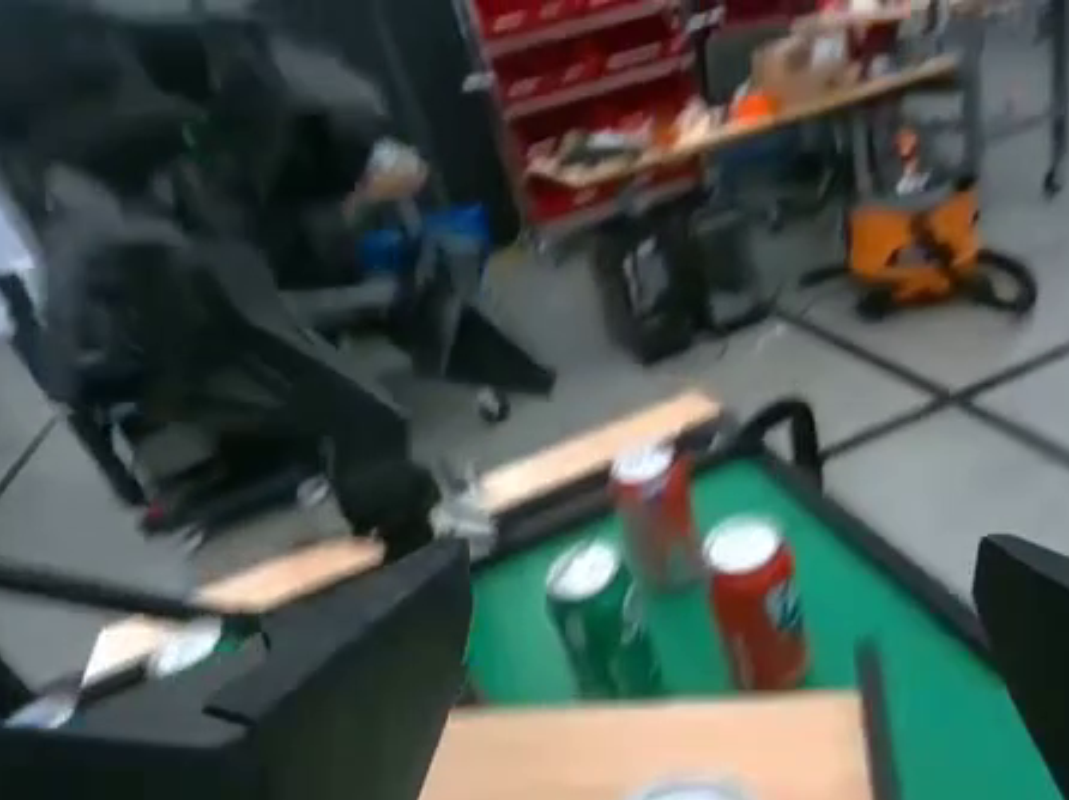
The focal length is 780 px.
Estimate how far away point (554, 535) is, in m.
0.801
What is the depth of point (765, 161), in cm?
403.4
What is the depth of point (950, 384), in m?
2.505
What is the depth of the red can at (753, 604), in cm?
53.3
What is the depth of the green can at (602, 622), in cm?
54.8
